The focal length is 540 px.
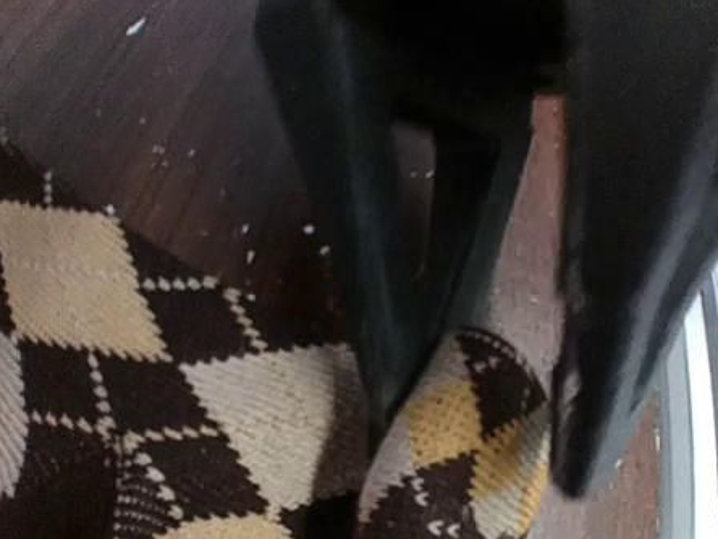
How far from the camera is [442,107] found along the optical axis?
96mm

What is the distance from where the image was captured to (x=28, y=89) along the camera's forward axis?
0.143 metres

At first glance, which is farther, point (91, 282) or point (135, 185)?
point (135, 185)

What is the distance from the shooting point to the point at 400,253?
9.0 cm

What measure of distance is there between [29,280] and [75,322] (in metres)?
0.016

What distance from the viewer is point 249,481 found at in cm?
9.6

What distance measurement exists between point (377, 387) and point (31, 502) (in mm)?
70

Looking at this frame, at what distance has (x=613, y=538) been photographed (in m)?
0.110

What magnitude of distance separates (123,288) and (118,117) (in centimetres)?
6.0

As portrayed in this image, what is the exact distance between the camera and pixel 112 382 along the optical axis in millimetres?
100

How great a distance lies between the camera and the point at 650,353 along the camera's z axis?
72 mm

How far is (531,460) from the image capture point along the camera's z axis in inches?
3.39

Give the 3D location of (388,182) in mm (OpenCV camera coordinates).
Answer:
(5, -14, 86)

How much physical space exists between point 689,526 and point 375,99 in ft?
0.432

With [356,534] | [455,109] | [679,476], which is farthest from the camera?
[679,476]

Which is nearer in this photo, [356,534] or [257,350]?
[356,534]

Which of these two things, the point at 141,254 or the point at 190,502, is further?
the point at 141,254

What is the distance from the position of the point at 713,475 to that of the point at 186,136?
0.581 ft

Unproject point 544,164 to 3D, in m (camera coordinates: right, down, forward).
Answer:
(0.059, -0.035, 0.167)

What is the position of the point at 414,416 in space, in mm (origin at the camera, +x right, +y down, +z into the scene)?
(9, 23, 84)

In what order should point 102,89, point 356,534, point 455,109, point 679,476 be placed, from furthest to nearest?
point 102,89 → point 679,476 → point 455,109 → point 356,534

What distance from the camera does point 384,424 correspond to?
9.3 centimetres
